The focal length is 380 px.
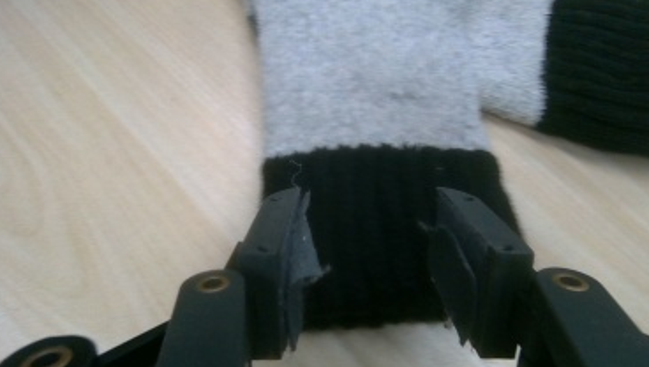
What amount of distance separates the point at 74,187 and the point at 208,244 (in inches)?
2.17

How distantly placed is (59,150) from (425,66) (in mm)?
144

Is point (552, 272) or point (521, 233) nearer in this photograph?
point (552, 272)

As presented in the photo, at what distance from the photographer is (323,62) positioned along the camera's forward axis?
150 millimetres

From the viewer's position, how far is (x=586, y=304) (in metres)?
0.060

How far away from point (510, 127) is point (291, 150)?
9.2 centimetres

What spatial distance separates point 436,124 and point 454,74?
0.92 inches

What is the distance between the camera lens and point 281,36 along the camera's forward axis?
153 millimetres

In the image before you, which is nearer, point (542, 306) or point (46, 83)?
point (542, 306)

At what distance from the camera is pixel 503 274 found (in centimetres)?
7.0

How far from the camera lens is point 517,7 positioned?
0.561ft

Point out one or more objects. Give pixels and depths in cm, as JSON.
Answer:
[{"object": "black cuff", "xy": [383, 237], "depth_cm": 11.7}]

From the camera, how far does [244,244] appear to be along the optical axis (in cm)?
7.4

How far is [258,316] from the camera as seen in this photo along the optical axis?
0.232 feet

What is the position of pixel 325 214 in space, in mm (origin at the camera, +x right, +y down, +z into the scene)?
(0, 10, 119)

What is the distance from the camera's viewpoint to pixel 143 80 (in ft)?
0.533

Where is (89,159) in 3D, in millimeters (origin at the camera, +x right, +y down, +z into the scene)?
(-89, -9, 146)
